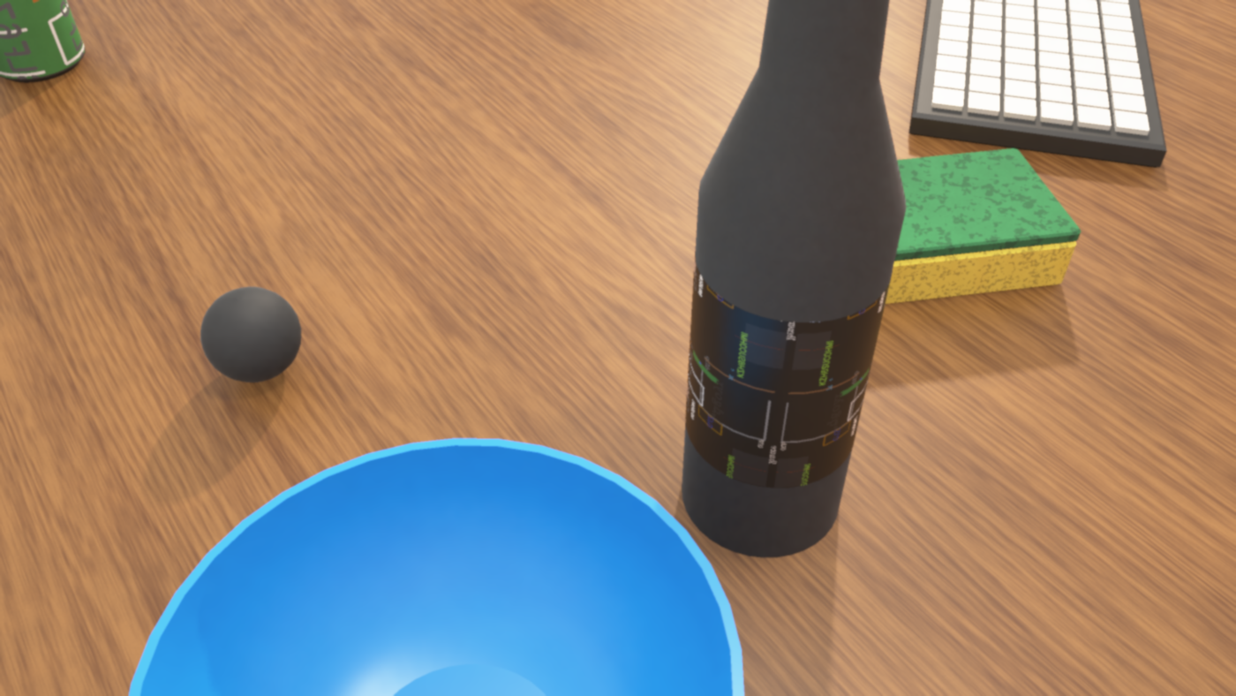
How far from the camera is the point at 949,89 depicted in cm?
58.9

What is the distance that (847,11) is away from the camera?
25.5 cm

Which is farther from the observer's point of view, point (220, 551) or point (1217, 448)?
point (1217, 448)

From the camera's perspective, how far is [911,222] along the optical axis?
0.475m

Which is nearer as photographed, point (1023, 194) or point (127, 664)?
point (127, 664)

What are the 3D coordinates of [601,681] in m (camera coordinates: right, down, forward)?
(-0.005, 0.106, 0.337)

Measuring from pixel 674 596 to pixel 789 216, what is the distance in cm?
12.1

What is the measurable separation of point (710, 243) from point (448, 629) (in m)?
0.158

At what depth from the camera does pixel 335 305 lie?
484 millimetres

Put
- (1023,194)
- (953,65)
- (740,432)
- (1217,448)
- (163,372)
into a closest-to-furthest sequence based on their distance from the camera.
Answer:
(740,432) → (1217,448) → (163,372) → (1023,194) → (953,65)

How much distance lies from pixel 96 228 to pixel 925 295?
15.86 inches

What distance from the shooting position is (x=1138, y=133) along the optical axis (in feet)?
1.831

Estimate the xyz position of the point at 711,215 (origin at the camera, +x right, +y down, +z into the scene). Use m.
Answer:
(0.026, -0.038, 0.300)

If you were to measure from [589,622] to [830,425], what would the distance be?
101 mm

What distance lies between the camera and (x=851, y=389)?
33.3 cm

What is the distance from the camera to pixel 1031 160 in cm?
56.6

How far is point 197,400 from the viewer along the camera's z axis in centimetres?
44.1

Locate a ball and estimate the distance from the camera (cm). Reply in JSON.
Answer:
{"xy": [251, 334], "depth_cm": 42.2}
